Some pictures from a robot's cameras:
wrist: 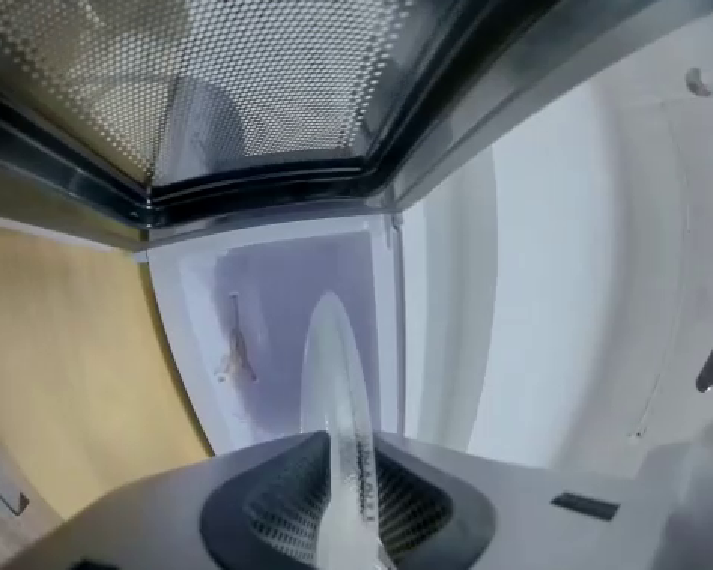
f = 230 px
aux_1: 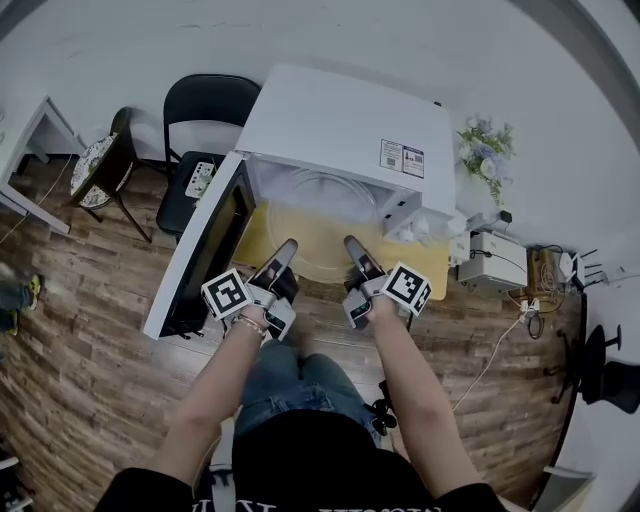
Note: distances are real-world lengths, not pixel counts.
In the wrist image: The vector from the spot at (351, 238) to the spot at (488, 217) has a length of 651 millimetres.
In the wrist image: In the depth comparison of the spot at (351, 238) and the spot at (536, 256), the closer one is the spot at (351, 238).
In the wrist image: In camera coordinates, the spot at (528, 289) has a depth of 723 millimetres.
